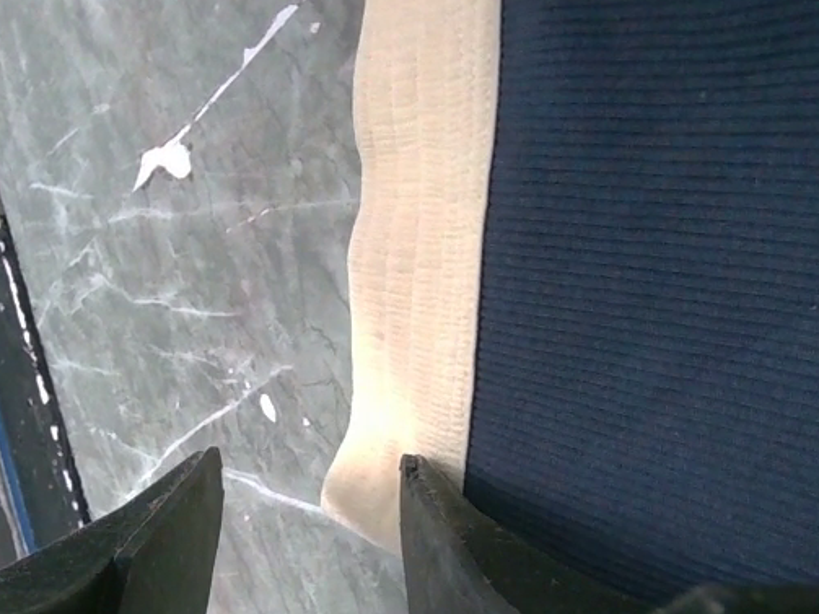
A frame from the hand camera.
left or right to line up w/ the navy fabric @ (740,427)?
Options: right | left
right
